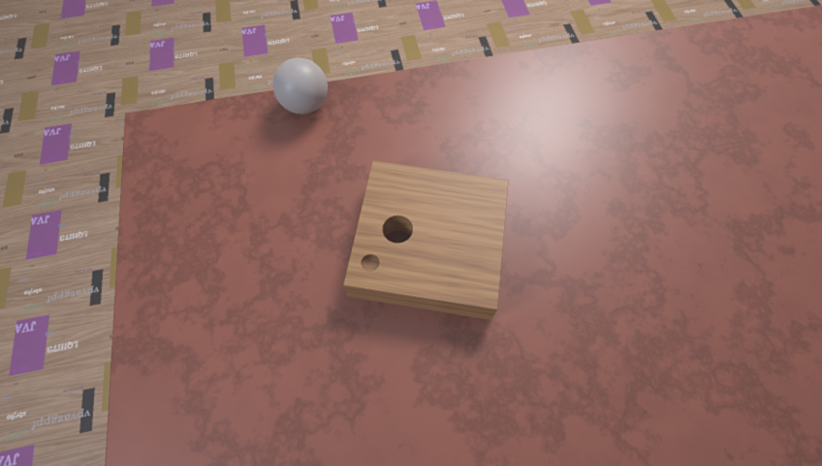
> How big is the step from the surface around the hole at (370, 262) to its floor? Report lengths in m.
0.007
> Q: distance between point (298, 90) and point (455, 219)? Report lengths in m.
0.207
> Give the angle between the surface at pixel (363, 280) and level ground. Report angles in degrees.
0
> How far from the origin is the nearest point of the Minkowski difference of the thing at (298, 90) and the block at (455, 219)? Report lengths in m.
0.096
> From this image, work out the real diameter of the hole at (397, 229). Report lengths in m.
0.028
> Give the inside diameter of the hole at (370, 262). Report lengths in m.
0.016
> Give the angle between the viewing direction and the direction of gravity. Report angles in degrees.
25
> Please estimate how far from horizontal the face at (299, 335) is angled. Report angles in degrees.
0
